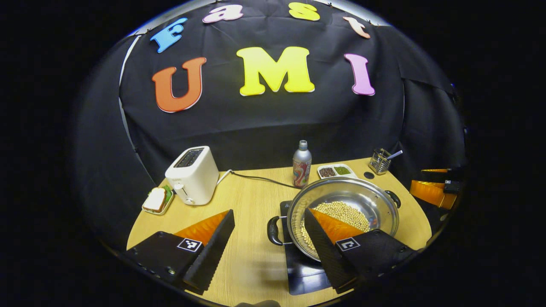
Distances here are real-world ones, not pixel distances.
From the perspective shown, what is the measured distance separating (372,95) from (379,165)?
0.488m

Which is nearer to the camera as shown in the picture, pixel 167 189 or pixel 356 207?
pixel 356 207

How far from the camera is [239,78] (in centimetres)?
48.1

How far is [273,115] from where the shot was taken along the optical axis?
0.595m

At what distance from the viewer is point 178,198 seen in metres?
0.425

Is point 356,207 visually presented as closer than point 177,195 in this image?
Yes

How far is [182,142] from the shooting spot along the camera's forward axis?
591 millimetres

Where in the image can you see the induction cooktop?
(303, 273)

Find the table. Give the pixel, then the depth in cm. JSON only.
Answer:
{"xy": [239, 200], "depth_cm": 44.2}

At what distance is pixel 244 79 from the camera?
487 millimetres

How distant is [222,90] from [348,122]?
66.9cm

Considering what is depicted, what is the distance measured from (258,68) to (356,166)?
670 millimetres

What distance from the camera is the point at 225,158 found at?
26.28 inches

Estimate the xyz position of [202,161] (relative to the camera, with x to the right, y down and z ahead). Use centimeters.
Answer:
(-24.0, 2.0, 42.5)

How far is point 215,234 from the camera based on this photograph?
0.289 feet

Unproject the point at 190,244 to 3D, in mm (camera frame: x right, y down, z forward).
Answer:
(-56, 69, 62)

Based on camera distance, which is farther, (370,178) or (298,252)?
(370,178)

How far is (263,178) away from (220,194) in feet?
0.601

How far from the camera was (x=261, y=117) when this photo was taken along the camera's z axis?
592 mm
